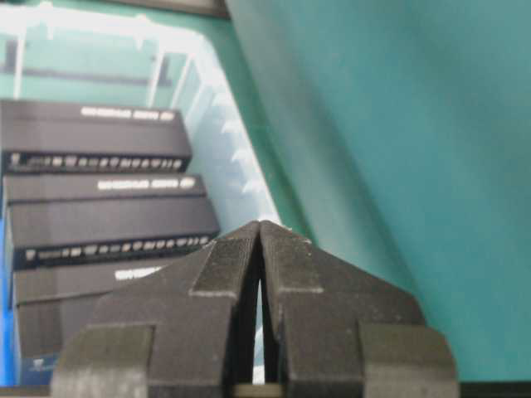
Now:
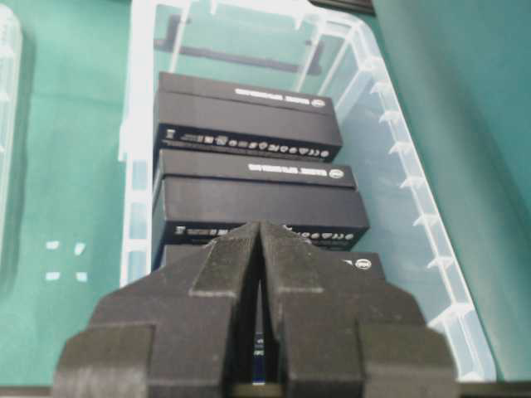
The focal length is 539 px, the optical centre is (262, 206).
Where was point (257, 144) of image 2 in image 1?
[108, 161]
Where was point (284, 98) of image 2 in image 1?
[133, 114]
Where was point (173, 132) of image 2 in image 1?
[18, 157]
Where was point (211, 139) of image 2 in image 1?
[59, 161]
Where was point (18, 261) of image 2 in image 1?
out of view
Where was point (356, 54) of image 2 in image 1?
[199, 68]
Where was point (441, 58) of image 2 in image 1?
[292, 61]
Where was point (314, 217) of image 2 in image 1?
[167, 227]
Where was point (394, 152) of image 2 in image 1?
[236, 160]
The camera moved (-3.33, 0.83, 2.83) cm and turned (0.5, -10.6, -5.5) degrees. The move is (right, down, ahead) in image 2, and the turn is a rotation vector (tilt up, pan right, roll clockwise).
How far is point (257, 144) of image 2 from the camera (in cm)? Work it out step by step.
Match in image 1: (108, 161)
Lens distortion: small
Without the rotation = (108, 161) rotated by (-0.5, 10.6, 5.5) degrees = (216, 158)
Parallax in x = 216 − 257 = -41 px
Pixels from centre = 216 − 262 = -46 px
Depth = (focal length × move right − pixels from centre × move ahead) / parallax = (539 × (-3.33) − (-46) × 2.83) / (-41) = (-1794.87 − (-130.18)) / (-41) = -1664.69 / (-41) = 40.6 cm
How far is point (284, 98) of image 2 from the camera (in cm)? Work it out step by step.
Match in image 1: (133, 114)
Lens distortion: small
Without the rotation = (133, 114) rotated by (-0.5, 10.6, 5.5) degrees = (244, 114)
Parallax in x = 244 − 284 = -40 px
Pixels from centre = 244 − 262 = -18 px
Depth = (focal length × move right − pixels from centre × move ahead) / parallax = (539 × (-3.33) − (-18) × 2.83) / (-40) = (-1794.87 − (-50.94)) / (-40) = -1743.93 / (-40) = 43.6 cm
